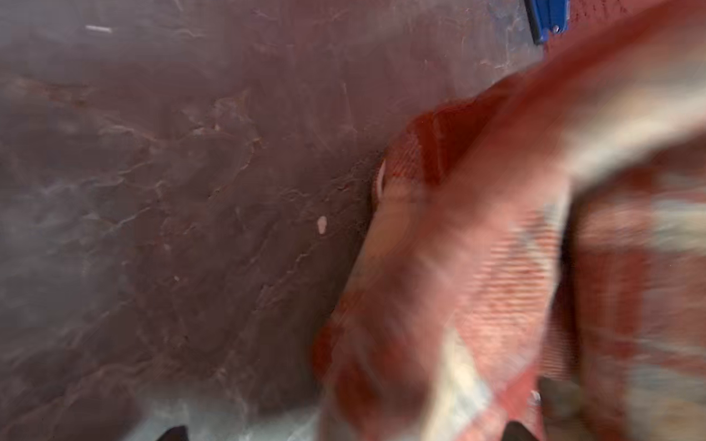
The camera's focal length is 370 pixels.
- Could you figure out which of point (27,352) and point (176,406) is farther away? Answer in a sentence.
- Point (176,406) is further away.
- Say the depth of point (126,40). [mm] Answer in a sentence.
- Its depth is about 115 millimetres.
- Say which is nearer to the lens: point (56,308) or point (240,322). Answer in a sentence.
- That would be point (56,308).
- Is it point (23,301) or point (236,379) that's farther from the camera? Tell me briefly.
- point (236,379)
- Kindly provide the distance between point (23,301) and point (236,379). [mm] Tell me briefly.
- Approximately 64 millimetres.
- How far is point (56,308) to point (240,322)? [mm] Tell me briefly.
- Roughly 53 millimetres.
